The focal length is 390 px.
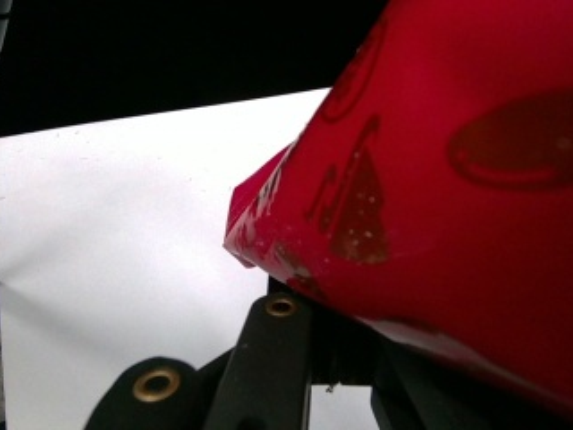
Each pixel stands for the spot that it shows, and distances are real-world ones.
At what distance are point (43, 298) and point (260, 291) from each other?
111 millimetres

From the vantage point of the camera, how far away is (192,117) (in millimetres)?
386

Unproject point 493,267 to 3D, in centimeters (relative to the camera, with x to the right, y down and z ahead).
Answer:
(2.3, 0.6, 4.3)

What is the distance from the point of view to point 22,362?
0.551ft

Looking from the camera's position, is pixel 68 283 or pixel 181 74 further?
pixel 181 74

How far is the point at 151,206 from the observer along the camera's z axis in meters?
0.263

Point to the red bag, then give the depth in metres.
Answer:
(496, 178), 0.040 metres

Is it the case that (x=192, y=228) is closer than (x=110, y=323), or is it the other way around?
(x=110, y=323)

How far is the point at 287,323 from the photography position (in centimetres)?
7.4

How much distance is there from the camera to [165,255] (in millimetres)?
227

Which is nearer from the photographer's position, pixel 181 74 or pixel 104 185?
pixel 104 185

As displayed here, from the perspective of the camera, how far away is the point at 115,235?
0.781ft

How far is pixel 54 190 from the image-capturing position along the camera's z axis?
27.2 cm

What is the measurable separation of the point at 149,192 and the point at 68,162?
0.081 m

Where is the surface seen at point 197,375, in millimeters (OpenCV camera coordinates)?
(-14, 26, 62)

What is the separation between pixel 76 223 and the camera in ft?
0.804

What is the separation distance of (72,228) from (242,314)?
0.127 m

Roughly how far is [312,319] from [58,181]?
271mm
